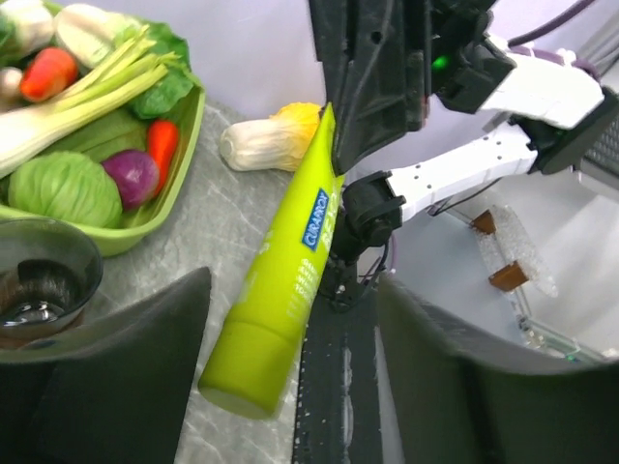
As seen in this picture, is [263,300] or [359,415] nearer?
[263,300]

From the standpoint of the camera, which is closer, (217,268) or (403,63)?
(403,63)

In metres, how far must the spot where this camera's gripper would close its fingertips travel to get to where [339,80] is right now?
0.125

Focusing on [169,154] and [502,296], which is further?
[502,296]

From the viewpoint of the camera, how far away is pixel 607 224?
3.451 ft

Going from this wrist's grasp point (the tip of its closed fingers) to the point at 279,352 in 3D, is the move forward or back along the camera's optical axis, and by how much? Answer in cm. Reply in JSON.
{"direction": "back", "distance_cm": 2.1}

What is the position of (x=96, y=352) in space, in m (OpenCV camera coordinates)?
(-0.041, 0.023, 0.073)

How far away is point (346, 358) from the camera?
506 millimetres

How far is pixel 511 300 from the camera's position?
2.755 ft

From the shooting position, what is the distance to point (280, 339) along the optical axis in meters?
0.130

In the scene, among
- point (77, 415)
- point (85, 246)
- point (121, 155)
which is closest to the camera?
point (77, 415)

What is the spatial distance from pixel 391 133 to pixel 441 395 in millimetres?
193

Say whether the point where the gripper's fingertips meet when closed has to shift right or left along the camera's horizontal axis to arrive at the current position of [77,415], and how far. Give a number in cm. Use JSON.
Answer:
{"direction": "left", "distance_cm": 3.6}

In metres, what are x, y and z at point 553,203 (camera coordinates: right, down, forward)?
(0.656, -0.083, 1.003)

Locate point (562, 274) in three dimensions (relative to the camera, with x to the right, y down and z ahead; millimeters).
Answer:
(819, 128, 1207)

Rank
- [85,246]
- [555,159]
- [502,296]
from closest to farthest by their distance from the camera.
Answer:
[85,246], [555,159], [502,296]

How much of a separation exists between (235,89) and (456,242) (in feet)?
1.912

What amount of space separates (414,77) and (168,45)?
1.349 ft

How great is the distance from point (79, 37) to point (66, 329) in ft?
1.276

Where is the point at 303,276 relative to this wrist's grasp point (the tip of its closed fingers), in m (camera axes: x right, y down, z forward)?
(0.004, -0.001, -0.001)

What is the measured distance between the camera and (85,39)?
0.470 metres

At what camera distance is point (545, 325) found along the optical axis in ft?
2.696

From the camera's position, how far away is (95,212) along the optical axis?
35.6 cm

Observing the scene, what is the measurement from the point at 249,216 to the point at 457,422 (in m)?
0.521

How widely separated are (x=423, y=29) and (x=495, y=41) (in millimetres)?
183

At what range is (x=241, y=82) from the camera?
0.724 m

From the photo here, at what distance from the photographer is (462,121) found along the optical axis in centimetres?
76.0
